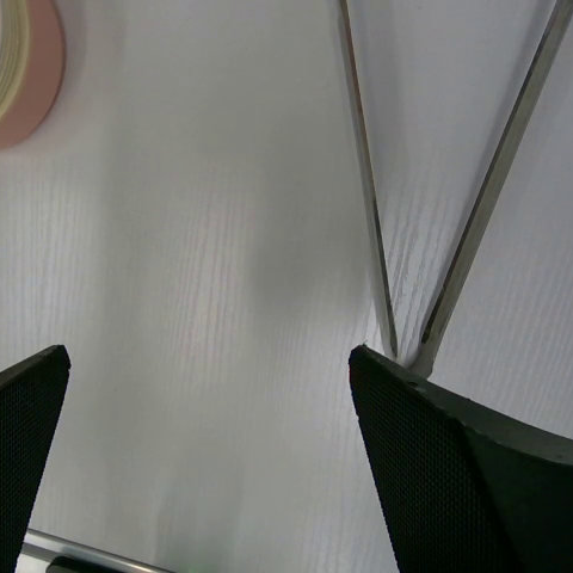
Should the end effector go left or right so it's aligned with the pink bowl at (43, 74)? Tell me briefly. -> Left!
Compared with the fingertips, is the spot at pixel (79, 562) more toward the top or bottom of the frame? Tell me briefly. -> The spot at pixel (79, 562) is nearer the bottom of the frame than the fingertips.
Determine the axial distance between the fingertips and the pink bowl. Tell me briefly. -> Looks like 0.176 m.
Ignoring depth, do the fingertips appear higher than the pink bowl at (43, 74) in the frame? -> No.
